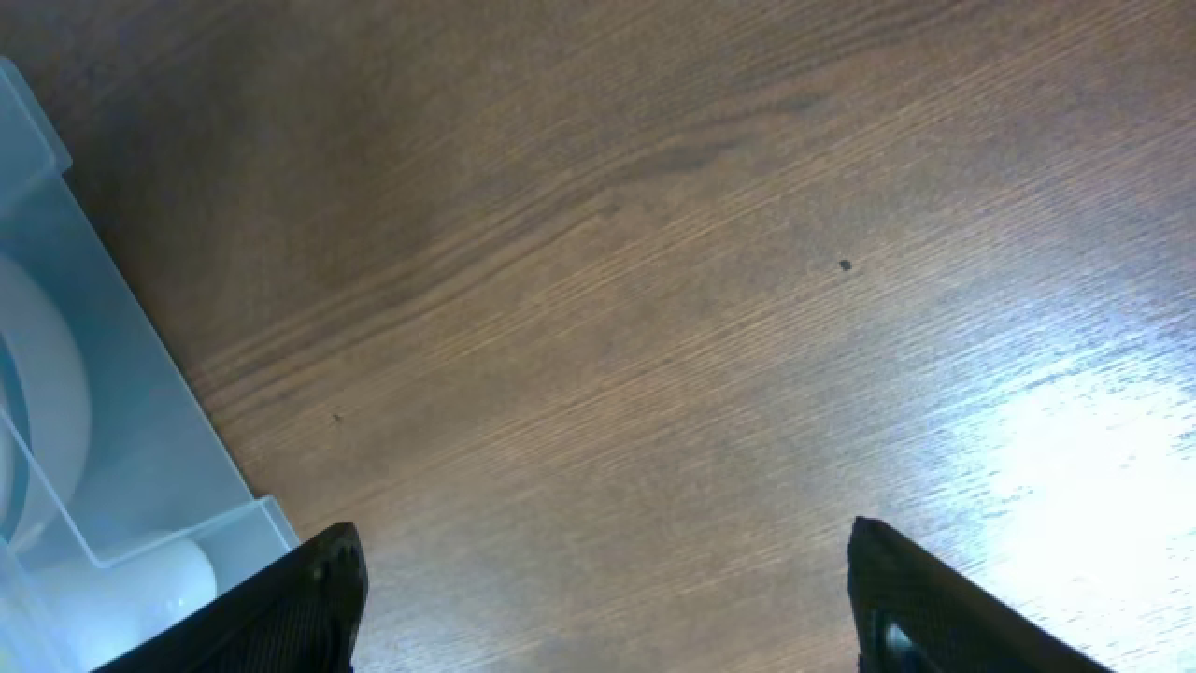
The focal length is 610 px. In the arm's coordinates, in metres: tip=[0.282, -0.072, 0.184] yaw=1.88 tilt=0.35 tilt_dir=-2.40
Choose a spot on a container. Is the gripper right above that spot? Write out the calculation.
Container: pixel (139, 531)
Where the gripper would land: (658, 365)
Error right in the picture ≈ -0.292 m
Error up in the picture ≈ -0.104 m
Picture right, in the arm's axes = (cos(yaw), sin(yaw)) = (cos(1.88), sin(1.88)) = (-0.304, 0.953)
Picture up, in the arm's axes = (-sin(yaw), cos(yaw)) = (-0.953, -0.304)
Move = error right × picture right + error up × picture up = -0.292 × (-0.304, 0.953) + (-0.104) × (-0.953, -0.304) = (0.188, -0.247) m
Goal = tip + move = (0.282, -0.072) + (0.188, -0.247) = (0.470, -0.319) m
Distance to move = √(0.188² + (-0.247)²) = 0.310 m
Lined up (within 0.02 m)? 0.310 ≥ 0.02, so no
